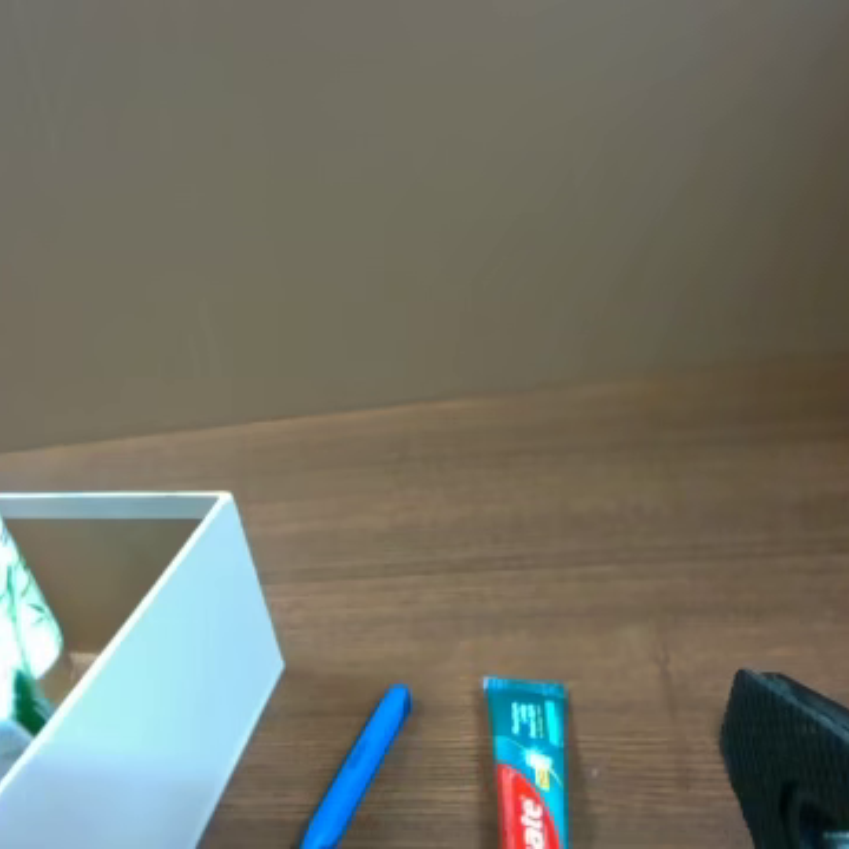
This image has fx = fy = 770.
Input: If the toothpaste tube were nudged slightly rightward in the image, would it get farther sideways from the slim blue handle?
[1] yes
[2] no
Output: 1
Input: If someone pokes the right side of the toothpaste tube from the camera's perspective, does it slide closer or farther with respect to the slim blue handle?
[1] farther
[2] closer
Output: 2
